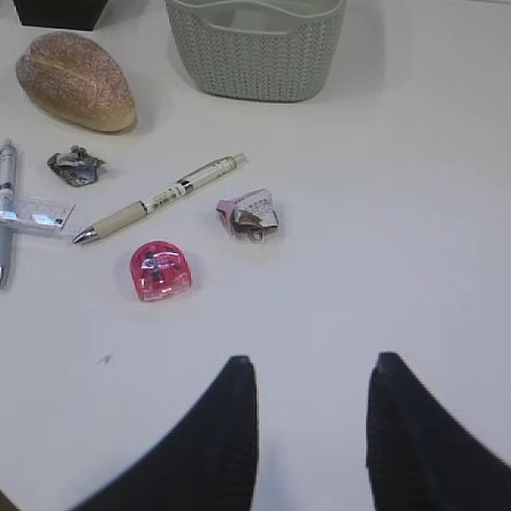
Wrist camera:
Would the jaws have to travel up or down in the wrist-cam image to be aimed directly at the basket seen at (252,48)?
up
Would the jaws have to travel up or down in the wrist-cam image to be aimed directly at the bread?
up
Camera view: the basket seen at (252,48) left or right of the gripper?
left
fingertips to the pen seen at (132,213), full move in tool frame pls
125 millimetres left; 74 millimetres down; 297 millimetres forward
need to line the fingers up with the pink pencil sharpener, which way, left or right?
left
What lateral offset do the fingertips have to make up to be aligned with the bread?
181 millimetres left
